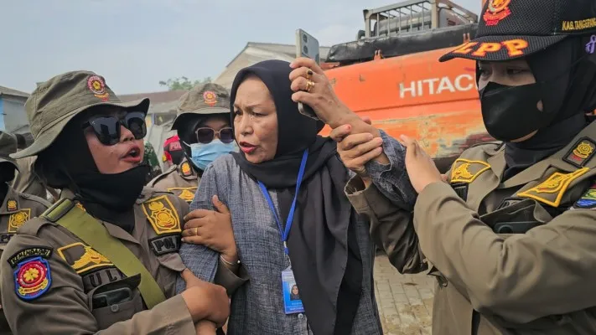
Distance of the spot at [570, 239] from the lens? About 92.6 centimetres from the camera.
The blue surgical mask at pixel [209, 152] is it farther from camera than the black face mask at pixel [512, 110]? yes
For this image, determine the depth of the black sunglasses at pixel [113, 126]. Looks like 125.3 centimetres.
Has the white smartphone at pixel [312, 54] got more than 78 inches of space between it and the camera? no
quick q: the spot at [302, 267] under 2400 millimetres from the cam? yes
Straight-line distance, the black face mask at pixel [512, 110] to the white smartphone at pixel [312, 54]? Roughly 42.2 centimetres.
